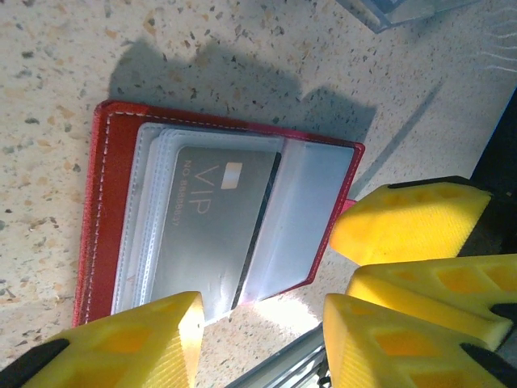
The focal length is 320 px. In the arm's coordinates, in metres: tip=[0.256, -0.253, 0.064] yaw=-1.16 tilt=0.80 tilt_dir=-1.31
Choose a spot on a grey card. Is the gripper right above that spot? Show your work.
Grey card: at (218, 218)
Spot straight below the gripper: (184, 241)
Gap right in the image: about 0.017 m
Gap up in the image: about 0.002 m
Image right, in the arm's axes = (cos(yaw), sin(yaw)) = (cos(-1.16), sin(-1.16)) = (0.399, -0.917)
Image up, in the arm's axes = (-sin(yaw), cos(yaw)) = (0.917, 0.399)
Move = gap right * image right + gap up * image up = 0.017 * (0.399, -0.917) + 0.002 * (0.917, 0.399) = (0.009, -0.015) m
New position = tip + move = (0.256, -0.253) + (0.009, -0.015) = (0.265, -0.268) m
Distance to move = sqrt(0.009^2 + (-0.015)^2) = 0.017 m
Lined up (within 0.02 m)? 0.017 < 0.02, so yes
